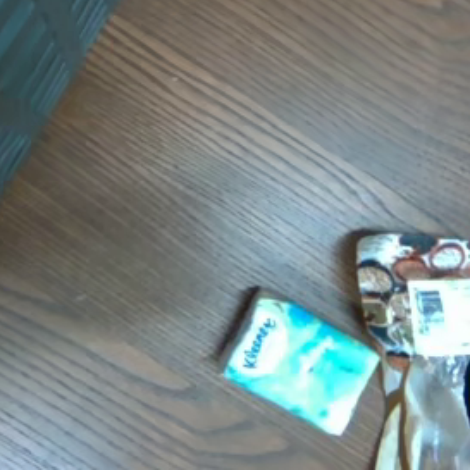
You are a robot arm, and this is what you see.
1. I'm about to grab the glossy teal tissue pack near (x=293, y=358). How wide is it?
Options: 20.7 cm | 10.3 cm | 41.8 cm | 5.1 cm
5.1 cm
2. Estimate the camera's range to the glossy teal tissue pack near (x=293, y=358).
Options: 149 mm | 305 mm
305 mm
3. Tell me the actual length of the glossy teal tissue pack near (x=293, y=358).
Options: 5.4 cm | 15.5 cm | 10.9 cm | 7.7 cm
7.7 cm
